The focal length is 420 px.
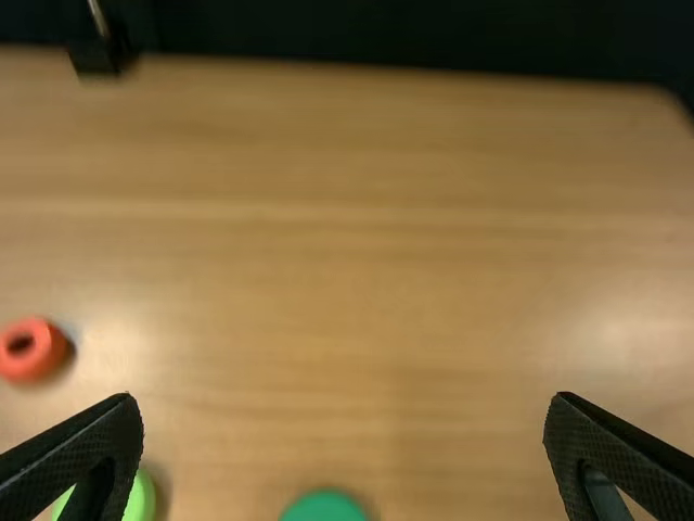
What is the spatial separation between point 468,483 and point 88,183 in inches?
15.84

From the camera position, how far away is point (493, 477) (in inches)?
10.71

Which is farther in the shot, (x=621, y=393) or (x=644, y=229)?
(x=644, y=229)

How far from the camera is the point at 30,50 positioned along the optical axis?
502 millimetres

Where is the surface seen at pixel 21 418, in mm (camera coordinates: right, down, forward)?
(-208, 102, 271)

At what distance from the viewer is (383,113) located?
1.578 ft

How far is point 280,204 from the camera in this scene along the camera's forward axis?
39.2 cm

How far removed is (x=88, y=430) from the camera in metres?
0.08

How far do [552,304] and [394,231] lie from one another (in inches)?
5.79

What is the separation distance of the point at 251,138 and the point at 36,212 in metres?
0.21

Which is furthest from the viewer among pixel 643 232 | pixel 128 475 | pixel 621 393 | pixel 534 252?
pixel 643 232

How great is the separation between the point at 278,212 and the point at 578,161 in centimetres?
33.4

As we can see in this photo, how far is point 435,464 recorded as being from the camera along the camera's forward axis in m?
0.27

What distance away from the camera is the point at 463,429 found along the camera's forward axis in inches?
11.34

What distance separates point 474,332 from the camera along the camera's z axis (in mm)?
331

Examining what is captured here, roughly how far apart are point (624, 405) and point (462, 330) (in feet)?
0.41

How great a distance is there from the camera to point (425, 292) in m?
0.35

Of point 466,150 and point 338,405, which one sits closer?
point 338,405

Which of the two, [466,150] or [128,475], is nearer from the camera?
[128,475]

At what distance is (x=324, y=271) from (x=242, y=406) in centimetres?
12.5

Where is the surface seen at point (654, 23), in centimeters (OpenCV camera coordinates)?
(40.4, -30.7, 53.6)

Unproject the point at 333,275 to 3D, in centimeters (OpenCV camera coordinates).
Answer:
(-0.5, 1.1, 35.1)

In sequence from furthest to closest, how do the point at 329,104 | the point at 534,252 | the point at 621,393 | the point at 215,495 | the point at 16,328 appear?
the point at 329,104, the point at 534,252, the point at 621,393, the point at 16,328, the point at 215,495
